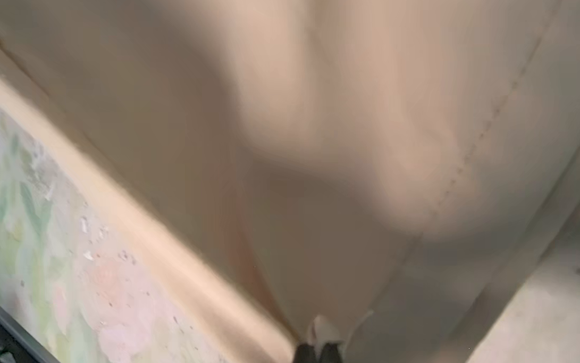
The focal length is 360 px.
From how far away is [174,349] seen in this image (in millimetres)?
268

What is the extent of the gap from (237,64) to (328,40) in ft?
0.129

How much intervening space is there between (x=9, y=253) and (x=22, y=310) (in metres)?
0.062

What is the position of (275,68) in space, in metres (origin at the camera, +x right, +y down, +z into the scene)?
(-0.005, -0.041, 0.139)

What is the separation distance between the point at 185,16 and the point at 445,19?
0.104 meters

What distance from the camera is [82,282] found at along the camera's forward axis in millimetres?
344

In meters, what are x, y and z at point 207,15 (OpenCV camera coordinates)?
(-0.034, -0.065, 0.148)

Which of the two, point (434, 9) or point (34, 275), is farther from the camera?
point (34, 275)

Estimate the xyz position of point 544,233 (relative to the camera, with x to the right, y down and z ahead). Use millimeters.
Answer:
(87, 16, 119)

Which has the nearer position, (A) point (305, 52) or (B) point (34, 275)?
(A) point (305, 52)

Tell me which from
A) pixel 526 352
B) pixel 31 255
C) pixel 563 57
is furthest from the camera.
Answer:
pixel 31 255

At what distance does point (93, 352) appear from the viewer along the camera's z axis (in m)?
0.345

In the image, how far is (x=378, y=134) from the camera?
0.129 m

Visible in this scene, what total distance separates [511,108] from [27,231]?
1.519 feet

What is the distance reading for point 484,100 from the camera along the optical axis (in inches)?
4.63

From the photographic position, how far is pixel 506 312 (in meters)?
0.135

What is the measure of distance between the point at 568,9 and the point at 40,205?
1.451 ft

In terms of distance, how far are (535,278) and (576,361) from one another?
29 millimetres

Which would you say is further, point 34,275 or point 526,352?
point 34,275

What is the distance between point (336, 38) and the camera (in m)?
0.129

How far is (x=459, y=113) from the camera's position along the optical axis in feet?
0.397

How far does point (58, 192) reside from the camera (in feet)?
1.155

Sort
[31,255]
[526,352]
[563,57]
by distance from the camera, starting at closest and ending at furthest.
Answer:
[563,57] < [526,352] < [31,255]
